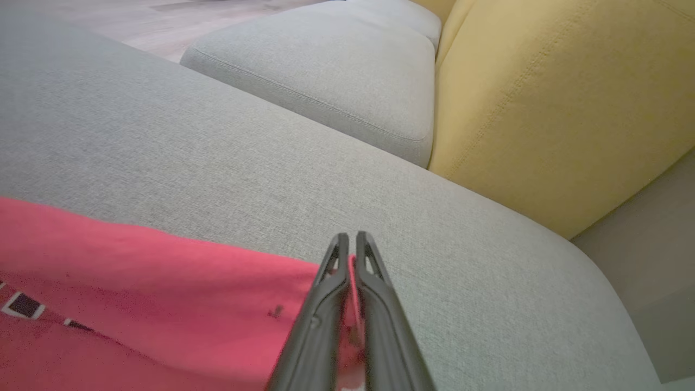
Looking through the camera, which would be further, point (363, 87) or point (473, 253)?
point (363, 87)

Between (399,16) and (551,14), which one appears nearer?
(551,14)

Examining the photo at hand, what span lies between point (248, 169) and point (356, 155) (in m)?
0.142

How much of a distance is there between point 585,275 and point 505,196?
180 millimetres

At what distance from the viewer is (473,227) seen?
1.039 feet

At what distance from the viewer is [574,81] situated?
1.150 ft

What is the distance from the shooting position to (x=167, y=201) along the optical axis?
20.4cm

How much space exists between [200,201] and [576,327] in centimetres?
37.5

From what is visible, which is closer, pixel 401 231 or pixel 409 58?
pixel 401 231

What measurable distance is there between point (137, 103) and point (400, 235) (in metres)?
0.302

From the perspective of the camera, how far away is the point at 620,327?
30.3cm

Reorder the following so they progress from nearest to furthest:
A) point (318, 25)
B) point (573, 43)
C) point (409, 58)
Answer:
point (573, 43) → point (318, 25) → point (409, 58)

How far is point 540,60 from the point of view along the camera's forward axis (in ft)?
1.185

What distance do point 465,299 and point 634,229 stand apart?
40.6 centimetres

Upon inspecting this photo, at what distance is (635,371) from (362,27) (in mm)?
996

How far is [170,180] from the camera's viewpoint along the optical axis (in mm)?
217

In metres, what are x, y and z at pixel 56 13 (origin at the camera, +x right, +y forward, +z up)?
(-1.315, 1.106, 0.924)

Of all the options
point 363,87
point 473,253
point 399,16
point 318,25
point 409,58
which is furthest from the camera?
point 399,16

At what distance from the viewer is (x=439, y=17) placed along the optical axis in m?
2.107

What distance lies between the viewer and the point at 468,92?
0.531 m

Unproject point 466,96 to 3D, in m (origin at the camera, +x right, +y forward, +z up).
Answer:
(0.233, 0.525, 0.238)

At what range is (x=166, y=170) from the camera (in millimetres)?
223

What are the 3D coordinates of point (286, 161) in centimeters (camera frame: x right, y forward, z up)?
(-6.4, 28.0, 5.9)
